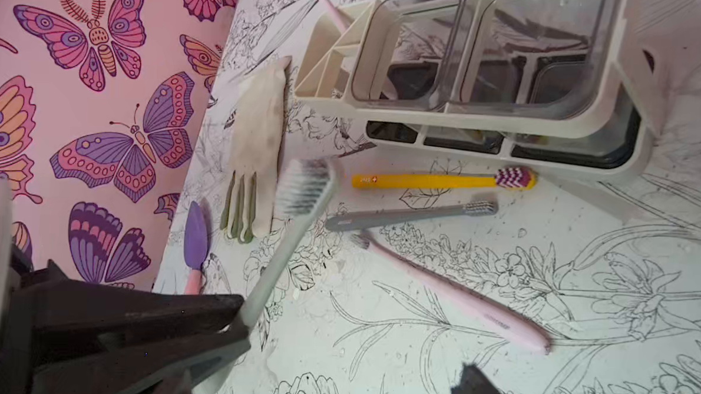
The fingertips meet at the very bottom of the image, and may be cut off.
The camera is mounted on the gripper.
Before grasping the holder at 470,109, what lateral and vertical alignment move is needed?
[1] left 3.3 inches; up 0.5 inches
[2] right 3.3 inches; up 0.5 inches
2

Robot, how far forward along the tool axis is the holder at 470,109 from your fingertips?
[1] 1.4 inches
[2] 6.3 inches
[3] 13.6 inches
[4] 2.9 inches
2

